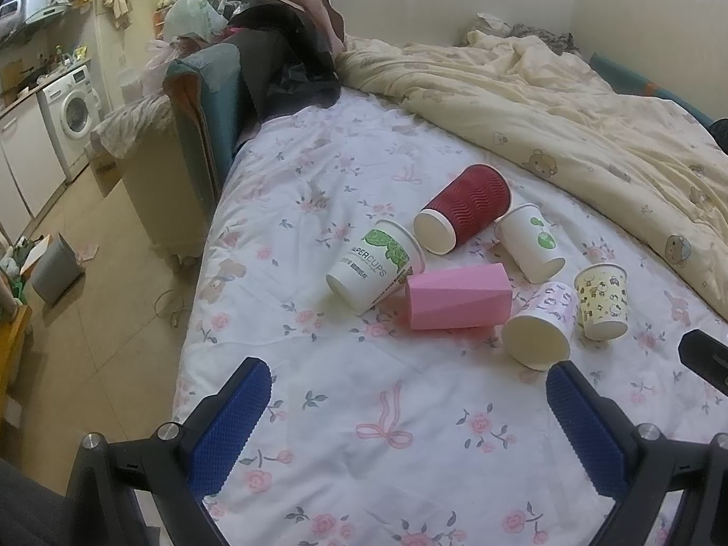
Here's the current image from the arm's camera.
- Panning a tight window horizontally from the yellow cartoon cup seen at [601, 301] toward the pink faceted cup seen at [459, 297]: is that a pan to the right or left?
= left
- To tow the yellow cartoon cup seen at [601, 301] toward the nearer side edge of the picture, do you pull it left?
= no
- Cropping slivers off the image's upper edge, which object is lost sooner, the dark red ribbed cup seen at [462, 208] or the pink faceted cup seen at [459, 297]?
= the dark red ribbed cup
